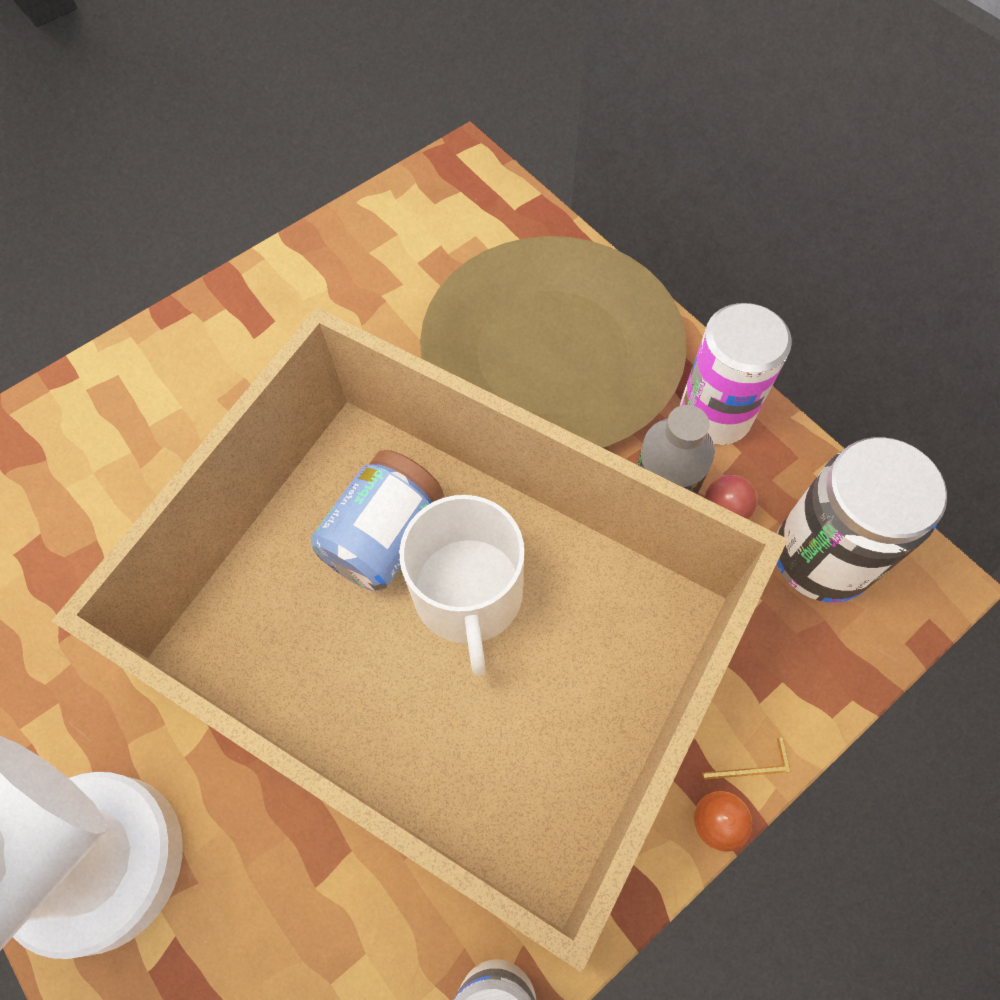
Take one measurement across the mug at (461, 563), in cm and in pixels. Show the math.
Physical size ≈ 10.9 cm
Edge pixels: (414, 517), (514, 616)
Apparent size = √((514 - 414)² + (616 - 517)²) = 141 px
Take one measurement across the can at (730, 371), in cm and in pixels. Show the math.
Physical size ≈ 6.3 cm
Edge pixels: (697, 354), (768, 391)
Apparent size = √((768 - 697)² + (391 - 354)²) = 80 px
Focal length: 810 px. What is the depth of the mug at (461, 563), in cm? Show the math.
Depth = focal length × physical size / apparent size = 810 × 10.9 / 141 = 62.6 cm
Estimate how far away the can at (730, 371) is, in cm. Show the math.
Depth = focal length × physical size / apparent size = 810 × 6.3 / 80 = 63.8 cm
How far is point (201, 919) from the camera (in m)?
0.572
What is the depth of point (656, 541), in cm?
64.3
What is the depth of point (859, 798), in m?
1.286
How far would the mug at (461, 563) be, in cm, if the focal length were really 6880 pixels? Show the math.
Depth = focal length × physical size / apparent size = 6880 × 10.9 / 141 = 531.9 cm
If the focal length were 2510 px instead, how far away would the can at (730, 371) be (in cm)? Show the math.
Depth = focal length × physical size / apparent size = 2510 × 6.3 / 80 = 197.7 cm
